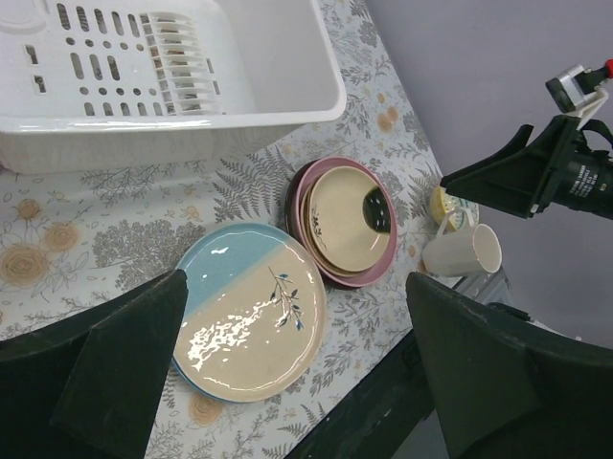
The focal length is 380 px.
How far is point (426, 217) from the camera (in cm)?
73.1
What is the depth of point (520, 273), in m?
0.818
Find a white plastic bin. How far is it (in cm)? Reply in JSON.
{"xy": [164, 76], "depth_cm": 45.3}
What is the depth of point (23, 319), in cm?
34.6
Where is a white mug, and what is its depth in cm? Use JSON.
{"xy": [464, 251], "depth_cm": 61.4}
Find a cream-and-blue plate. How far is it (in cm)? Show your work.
Location: (250, 324)
Edges: (244, 402), (255, 223)
Apparent size = sqrt((255 - 244)**2 + (402 - 223)**2) = 179 px
Actual size ~ 20.7 cm
Distance = focal length * actual size / apparent size = 380 * 20.7 / 179 = 43.9 cm
